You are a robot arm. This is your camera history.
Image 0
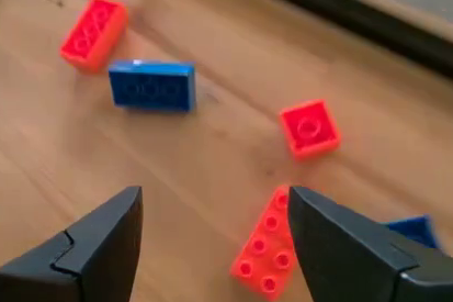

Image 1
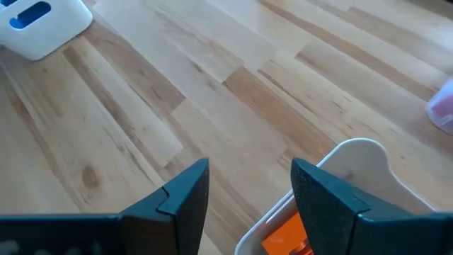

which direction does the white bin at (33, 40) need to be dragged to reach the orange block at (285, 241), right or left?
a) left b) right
b
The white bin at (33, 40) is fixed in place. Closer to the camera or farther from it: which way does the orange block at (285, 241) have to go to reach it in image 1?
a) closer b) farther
b
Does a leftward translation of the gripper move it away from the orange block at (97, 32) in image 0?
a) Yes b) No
b
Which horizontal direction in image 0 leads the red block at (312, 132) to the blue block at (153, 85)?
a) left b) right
a
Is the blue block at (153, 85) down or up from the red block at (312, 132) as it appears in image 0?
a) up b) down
a
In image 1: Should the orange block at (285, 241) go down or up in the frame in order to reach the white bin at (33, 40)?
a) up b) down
a
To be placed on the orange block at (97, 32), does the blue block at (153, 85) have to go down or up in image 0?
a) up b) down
a
